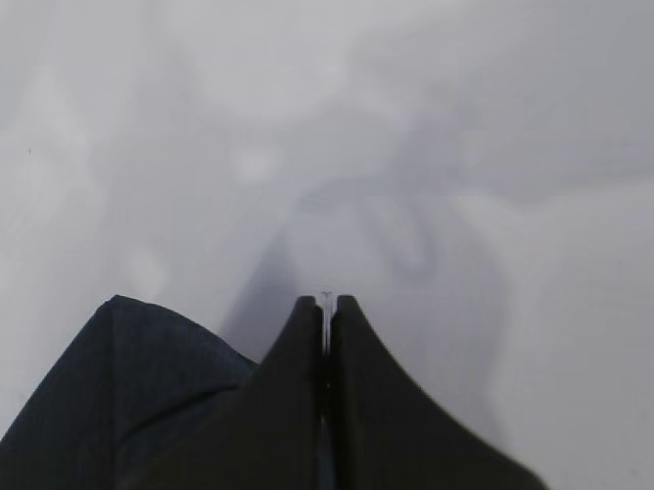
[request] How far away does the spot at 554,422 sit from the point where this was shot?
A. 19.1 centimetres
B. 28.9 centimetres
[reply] A. 19.1 centimetres
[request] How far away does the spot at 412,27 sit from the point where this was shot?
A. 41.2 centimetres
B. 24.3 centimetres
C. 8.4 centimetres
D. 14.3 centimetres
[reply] B. 24.3 centimetres
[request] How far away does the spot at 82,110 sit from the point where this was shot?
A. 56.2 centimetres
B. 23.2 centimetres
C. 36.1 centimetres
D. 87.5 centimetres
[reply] C. 36.1 centimetres
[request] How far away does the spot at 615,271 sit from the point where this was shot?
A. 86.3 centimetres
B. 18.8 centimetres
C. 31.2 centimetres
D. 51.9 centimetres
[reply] B. 18.8 centimetres
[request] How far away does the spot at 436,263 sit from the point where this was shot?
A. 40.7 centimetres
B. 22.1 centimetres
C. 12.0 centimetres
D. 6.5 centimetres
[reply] B. 22.1 centimetres
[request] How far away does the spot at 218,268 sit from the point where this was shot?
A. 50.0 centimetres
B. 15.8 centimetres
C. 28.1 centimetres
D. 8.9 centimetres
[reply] C. 28.1 centimetres
